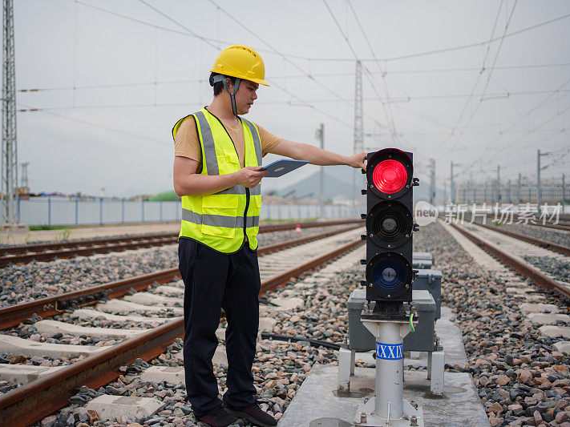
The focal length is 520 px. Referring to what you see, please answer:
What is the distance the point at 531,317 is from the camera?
18.8 ft

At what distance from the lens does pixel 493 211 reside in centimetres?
7277

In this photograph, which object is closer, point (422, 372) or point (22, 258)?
point (422, 372)

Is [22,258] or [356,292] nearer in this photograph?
[356,292]

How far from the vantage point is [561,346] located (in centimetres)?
448

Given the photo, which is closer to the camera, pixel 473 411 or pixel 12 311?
pixel 473 411

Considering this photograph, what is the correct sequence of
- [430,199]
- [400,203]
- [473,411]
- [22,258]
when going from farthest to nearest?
[430,199] → [22,258] → [473,411] → [400,203]

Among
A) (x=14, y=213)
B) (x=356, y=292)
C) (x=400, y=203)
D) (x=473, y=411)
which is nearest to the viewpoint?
(x=400, y=203)

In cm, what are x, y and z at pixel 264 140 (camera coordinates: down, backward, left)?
(-45, -317, 13)

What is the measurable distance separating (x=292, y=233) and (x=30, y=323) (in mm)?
17653

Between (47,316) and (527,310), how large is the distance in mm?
5404

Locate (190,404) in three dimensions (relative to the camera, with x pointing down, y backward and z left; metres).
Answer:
(1.17, -3.15, 0.58)

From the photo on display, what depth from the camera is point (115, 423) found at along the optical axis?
2823 millimetres

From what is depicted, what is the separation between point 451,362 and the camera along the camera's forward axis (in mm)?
4212

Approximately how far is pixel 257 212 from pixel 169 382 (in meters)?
1.49

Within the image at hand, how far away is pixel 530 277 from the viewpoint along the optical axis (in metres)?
9.00

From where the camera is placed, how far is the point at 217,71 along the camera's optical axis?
2.74m

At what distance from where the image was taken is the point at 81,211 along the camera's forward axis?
3054 centimetres

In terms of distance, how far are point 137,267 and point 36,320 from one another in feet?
15.0

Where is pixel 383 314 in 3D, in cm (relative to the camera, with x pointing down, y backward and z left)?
(49, -254, -48)

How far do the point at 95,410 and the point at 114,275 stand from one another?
5.78 metres

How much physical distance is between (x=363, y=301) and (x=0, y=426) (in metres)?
2.20

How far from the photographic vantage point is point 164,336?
4467 millimetres
